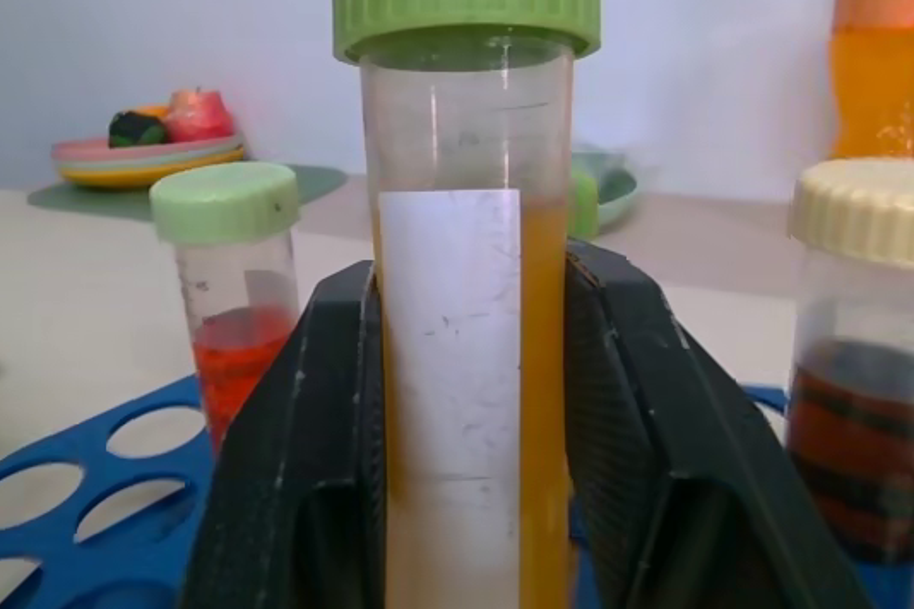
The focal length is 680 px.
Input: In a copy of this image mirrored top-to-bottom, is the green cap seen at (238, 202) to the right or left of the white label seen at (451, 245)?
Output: left
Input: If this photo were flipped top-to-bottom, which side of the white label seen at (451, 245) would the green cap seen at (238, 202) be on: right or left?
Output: left
